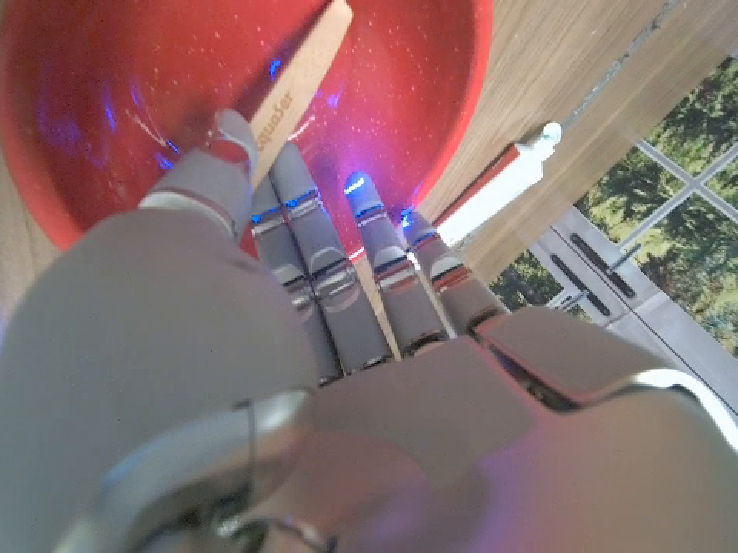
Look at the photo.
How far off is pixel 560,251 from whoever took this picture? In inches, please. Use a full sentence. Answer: Relative to the camera, pixel 560,251 sits at a depth of 24.0 inches.
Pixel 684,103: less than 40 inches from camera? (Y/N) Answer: Y.
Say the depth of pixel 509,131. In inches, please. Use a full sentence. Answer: Pixel 509,131 is at a depth of 11.7 inches.
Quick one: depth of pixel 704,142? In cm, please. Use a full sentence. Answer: From the lens, pixel 704,142 is about 46.4 centimetres away.
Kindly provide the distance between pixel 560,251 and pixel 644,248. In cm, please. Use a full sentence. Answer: A string stretched from pixel 560,251 to pixel 644,248 would measure 11.6 centimetres.
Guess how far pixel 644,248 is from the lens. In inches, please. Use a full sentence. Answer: Looking through the camera, pixel 644,248 is about 20.6 inches away.
